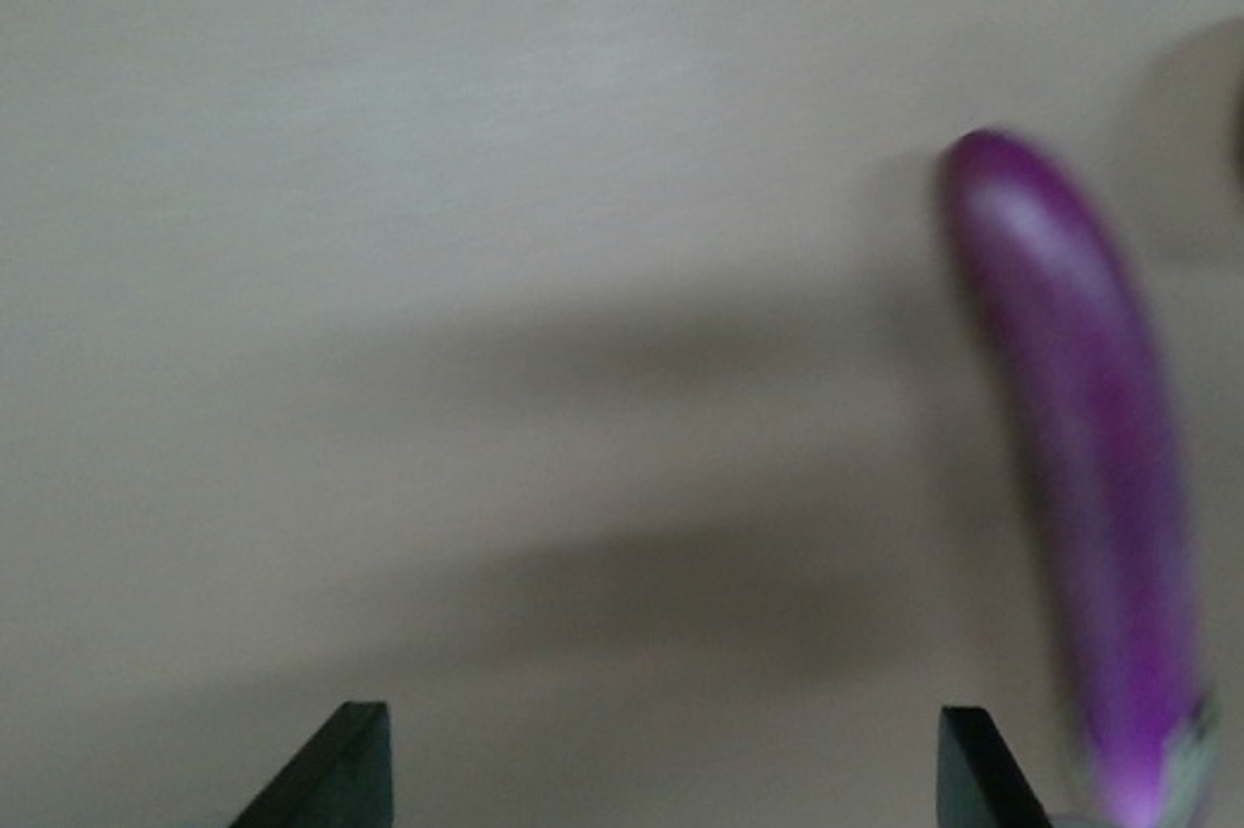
Would you mind estimating how wide the long slender glossy purple eggplant is (cm)? Reply in plain English.
Answer:
From the image, the width of the long slender glossy purple eggplant is estimated at 3.9 cm.
Depth reading at the long slender glossy purple eggplant (cm)? Reply in plain English.
Answer:
The depth of the long slender glossy purple eggplant is 24.3 cm.
